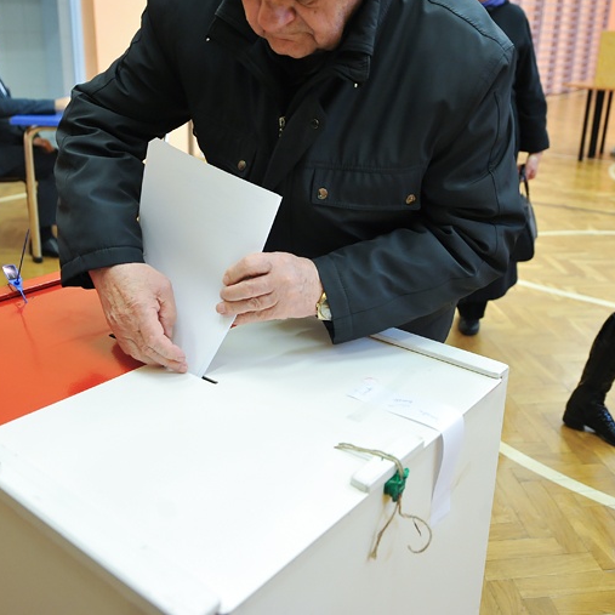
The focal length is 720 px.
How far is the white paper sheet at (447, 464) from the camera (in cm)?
84.6
